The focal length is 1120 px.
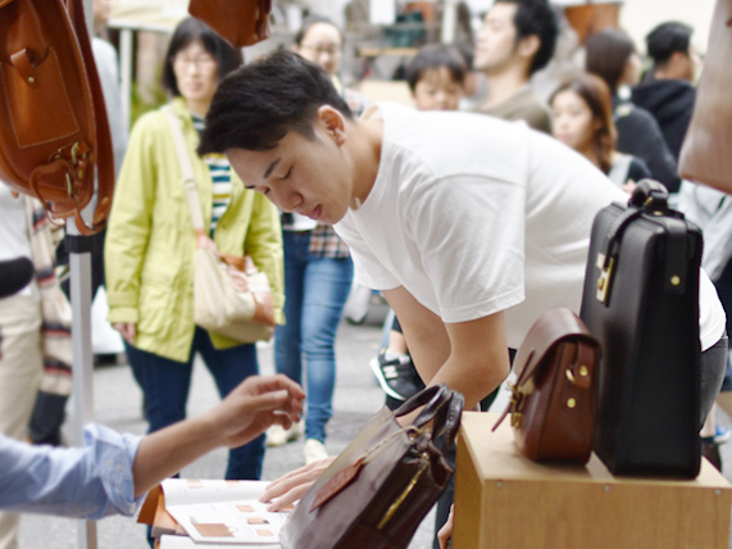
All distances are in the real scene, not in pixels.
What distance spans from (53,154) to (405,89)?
8.27 meters

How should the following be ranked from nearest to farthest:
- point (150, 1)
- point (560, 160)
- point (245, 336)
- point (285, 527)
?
point (285, 527)
point (560, 160)
point (245, 336)
point (150, 1)

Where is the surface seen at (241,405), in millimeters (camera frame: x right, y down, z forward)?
(-204, 216, 1840)

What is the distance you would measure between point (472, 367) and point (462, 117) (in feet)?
1.66

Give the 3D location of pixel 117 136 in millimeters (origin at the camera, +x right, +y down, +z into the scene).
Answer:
(-1202, -665, 5473)

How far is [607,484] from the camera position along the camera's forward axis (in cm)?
164

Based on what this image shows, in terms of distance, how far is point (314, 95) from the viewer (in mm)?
2135

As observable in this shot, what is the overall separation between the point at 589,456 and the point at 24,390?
2.31 metres

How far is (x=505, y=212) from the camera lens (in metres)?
2.07

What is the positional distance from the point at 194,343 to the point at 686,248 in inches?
97.1

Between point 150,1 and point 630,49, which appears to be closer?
point 630,49

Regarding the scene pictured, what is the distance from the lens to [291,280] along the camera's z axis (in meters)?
4.90

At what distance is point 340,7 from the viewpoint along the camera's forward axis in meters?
11.3

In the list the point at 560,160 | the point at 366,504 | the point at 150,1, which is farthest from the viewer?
the point at 150,1

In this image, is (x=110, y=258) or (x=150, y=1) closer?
(x=110, y=258)

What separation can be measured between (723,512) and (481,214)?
0.69 meters

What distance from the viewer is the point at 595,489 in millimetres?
1645

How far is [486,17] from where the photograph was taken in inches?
191

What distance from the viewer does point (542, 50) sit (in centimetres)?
479

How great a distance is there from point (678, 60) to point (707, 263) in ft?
6.39

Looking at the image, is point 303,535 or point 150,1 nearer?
point 303,535

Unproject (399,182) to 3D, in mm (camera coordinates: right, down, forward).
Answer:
(63, -174, 2134)

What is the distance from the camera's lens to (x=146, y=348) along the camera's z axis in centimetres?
374
